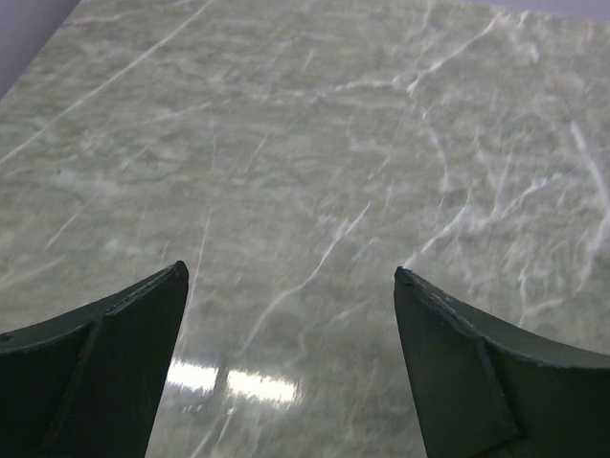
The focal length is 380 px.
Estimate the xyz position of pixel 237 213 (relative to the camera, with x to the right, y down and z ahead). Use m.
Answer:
(-0.045, -0.011, 0.252)

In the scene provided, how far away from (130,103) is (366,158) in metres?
0.190

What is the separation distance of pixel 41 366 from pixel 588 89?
1.448 ft

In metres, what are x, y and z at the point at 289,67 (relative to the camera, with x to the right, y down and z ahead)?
(-0.013, -0.142, 0.329)

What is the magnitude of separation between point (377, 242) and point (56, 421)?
0.203 metres

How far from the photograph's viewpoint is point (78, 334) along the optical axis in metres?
0.080

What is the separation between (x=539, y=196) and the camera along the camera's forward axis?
0.276 meters

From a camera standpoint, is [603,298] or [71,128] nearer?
[603,298]

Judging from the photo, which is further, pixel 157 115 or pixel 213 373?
pixel 157 115

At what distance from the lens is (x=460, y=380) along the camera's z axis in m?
0.087

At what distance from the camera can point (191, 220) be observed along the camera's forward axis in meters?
0.246

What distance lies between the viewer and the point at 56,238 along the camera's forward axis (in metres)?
0.234

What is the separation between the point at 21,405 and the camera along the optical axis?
6.2 cm

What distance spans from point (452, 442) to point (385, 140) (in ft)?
0.781

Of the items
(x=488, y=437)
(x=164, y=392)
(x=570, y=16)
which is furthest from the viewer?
(x=570, y=16)

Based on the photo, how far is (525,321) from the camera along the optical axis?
8.94 inches

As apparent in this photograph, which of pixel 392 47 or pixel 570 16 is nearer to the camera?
pixel 392 47

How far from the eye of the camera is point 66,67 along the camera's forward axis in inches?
12.28

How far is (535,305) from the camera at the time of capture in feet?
0.765

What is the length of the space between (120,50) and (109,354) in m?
0.323

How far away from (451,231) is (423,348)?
16.1 cm

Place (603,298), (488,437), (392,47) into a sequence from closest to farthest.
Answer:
(488,437) → (603,298) → (392,47)

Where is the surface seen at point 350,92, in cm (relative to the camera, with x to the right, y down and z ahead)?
(3.8, -11.6, 31.8)
